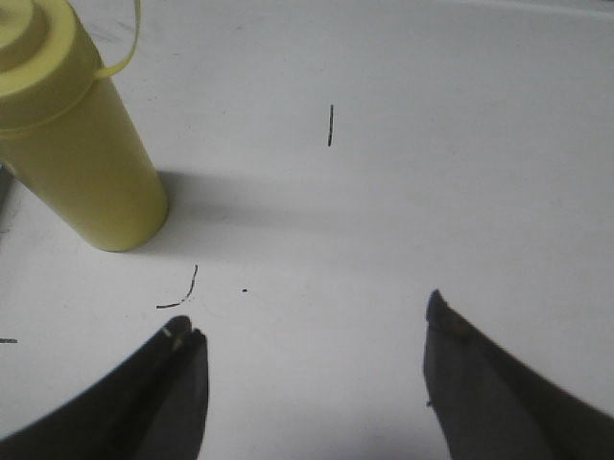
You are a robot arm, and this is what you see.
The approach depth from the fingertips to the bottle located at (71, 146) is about 4.2 in.
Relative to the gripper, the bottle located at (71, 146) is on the left.
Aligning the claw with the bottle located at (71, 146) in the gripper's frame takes 4.1 in left and 1.1 in up.
